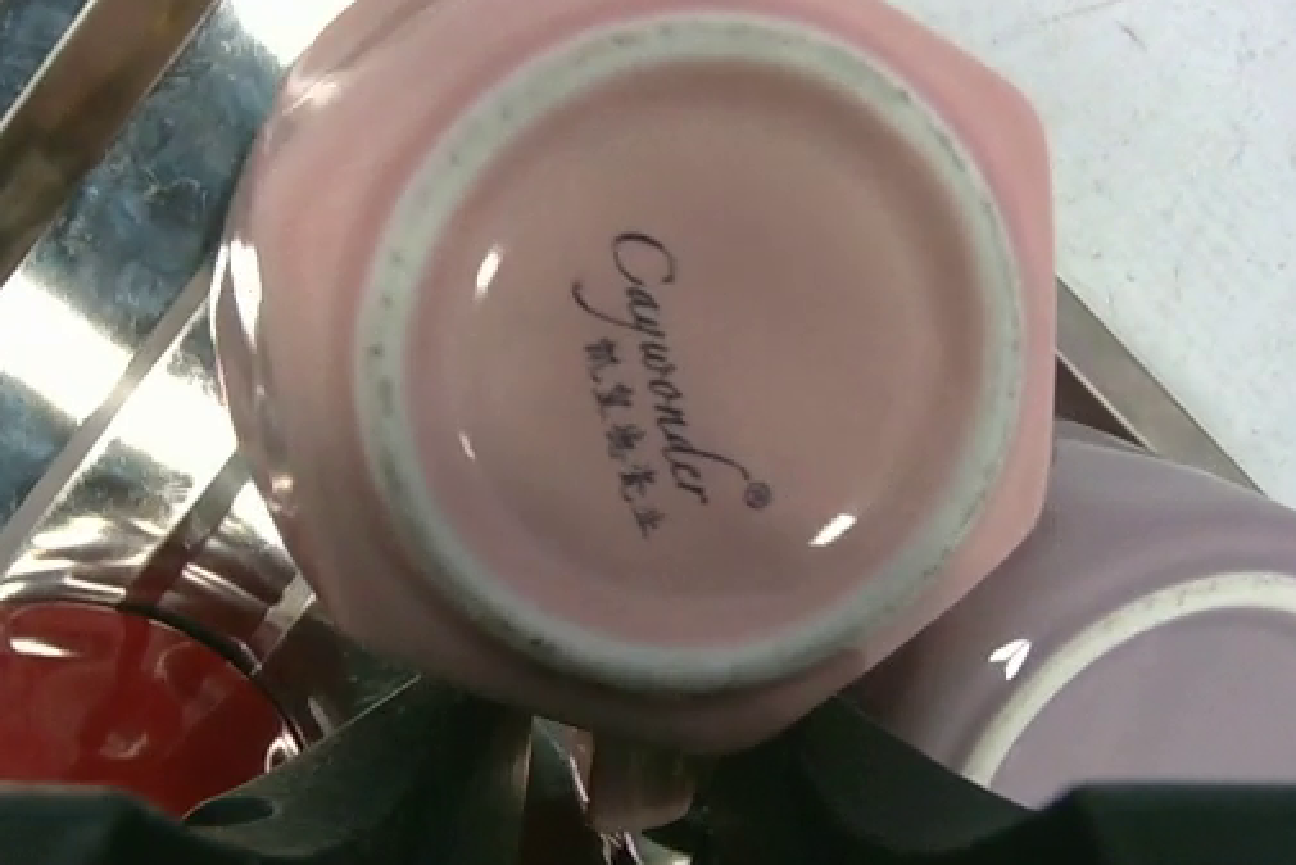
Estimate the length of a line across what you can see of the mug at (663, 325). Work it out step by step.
True size: about 6.6 cm
Edges: (247, 165), (1045, 472)
Size in the image = sqrt((1045 - 247)^2 + (472 - 165)^2) = 855 px
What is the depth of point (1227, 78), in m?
0.19
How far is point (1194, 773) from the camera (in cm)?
12.1
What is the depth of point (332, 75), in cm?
7.2
